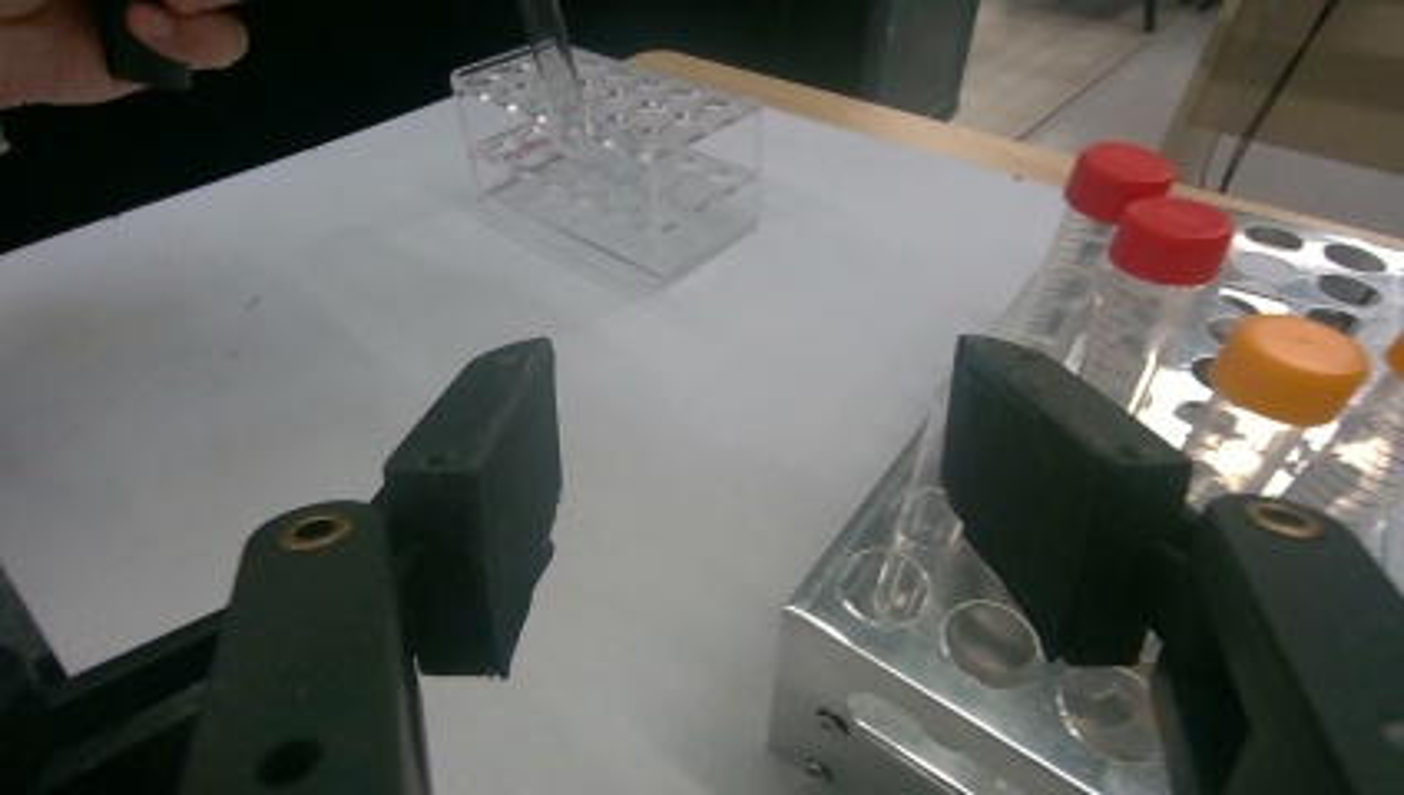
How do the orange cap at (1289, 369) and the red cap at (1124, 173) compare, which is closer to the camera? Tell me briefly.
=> The orange cap, by the look of it.
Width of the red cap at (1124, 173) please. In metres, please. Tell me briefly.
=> I'd estimate 0.017 m.
